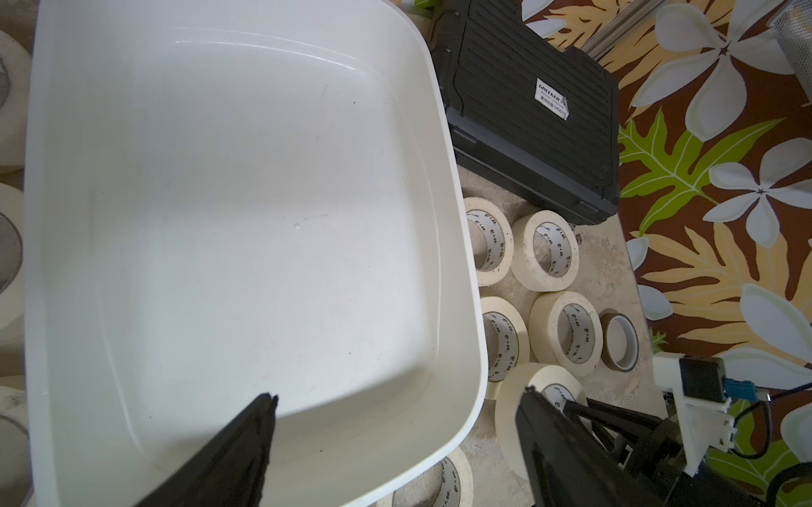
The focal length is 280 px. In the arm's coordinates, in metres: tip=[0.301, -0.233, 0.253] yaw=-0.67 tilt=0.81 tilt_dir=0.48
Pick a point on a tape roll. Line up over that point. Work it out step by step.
Tape roll: pixel (551, 279)
Going straight down, the gripper lands at: (315, 353)
Offset right in the picture ≈ 0.328 m
Offset up in the picture ≈ 0.090 m
Picture right, in the arm's axes = (cos(yaw), sin(yaw)) = (cos(-0.67), sin(-0.67)) = (0.784, -0.621)
Picture up, in the arm's axes = (-sin(yaw), cos(yaw)) = (0.621, 0.784)
Move = offset right · picture right + offset up · picture up = 0.328 · (0.784, -0.621) + 0.090 · (0.621, 0.784) = (0.313, -0.133) m
Goal = tip + move = (0.301, -0.233) + (0.313, -0.133) = (0.614, -0.366) m
Length of the move = √(0.313² + (-0.133)²) = 0.340 m
Lined up before moving (within 0.02 m)? 0.340 ≥ 0.02, so no
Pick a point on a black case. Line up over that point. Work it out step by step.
Black case: pixel (551, 159)
Going straight down, the gripper lands at: (315, 353)
Offset right in the picture ≈ 0.299 m
Offset up in the picture ≈ 0.244 m
Picture right, in the arm's axes = (cos(yaw), sin(yaw)) = (cos(-0.67), sin(-0.67)) = (0.784, -0.621)
Picture up, in the arm's axes = (-sin(yaw), cos(yaw)) = (0.621, 0.784)
Move = offset right · picture right + offset up · picture up = 0.299 · (0.784, -0.621) + 0.244 · (0.621, 0.784) = (0.386, 0.006) m
Goal = tip + move = (0.301, -0.233) + (0.386, 0.006) = (0.687, -0.227) m
Length of the move = √(0.386² + 0.006²) = 0.386 m
Lined up before moving (within 0.02 m)? 0.386 ≥ 0.02, so no
